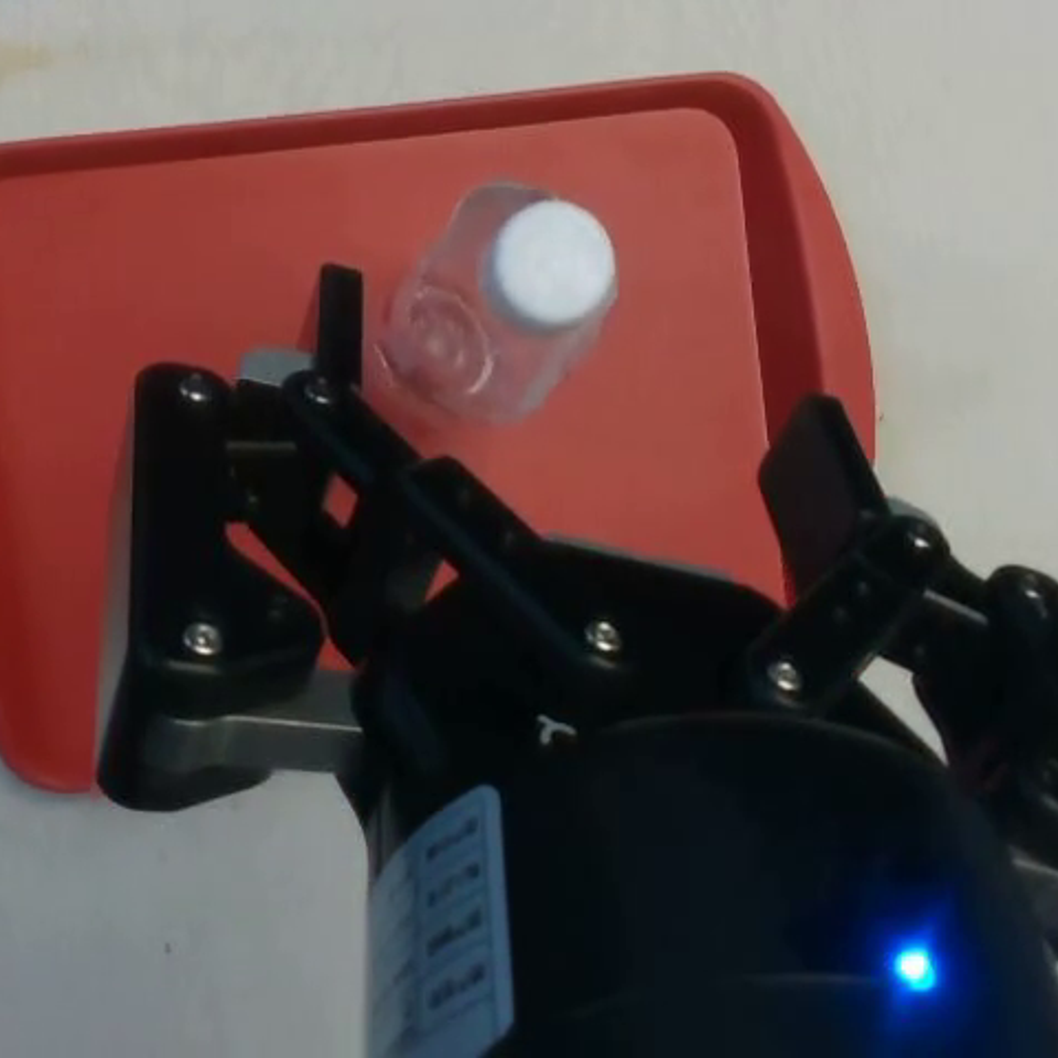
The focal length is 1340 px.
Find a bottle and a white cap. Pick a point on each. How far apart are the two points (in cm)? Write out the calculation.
Bottle: at (503, 307), depth ≈ 33.5 cm
White cap: at (547, 270), depth ≈ 32.7 cm
Difference across the image ≈ 1.3 cm
Depth difference = 33.5 - 32.7 = 0.8 cm
Distance = sqrt(difference across the image^2 + depth difference^2) = sqrt(1.3^2 + 0.8^2) = 1.5 cm
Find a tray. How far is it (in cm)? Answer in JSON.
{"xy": [67, 263], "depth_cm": 54.2}
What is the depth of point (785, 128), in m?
0.56
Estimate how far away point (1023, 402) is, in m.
0.59
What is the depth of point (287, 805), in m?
0.57
